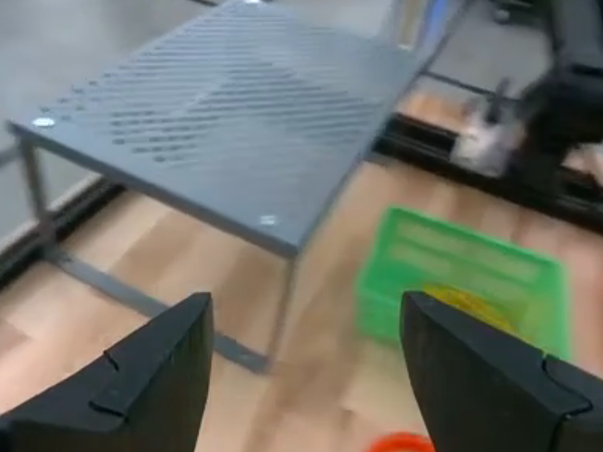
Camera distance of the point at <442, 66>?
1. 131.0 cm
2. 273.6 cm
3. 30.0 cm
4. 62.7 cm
2
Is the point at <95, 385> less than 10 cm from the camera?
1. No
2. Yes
2
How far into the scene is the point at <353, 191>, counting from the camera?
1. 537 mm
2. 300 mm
1
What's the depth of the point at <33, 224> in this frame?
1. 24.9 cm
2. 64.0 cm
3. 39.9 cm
3
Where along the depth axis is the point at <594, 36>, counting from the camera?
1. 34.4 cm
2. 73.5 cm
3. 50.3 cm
3
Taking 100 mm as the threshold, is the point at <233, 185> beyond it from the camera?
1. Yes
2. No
1
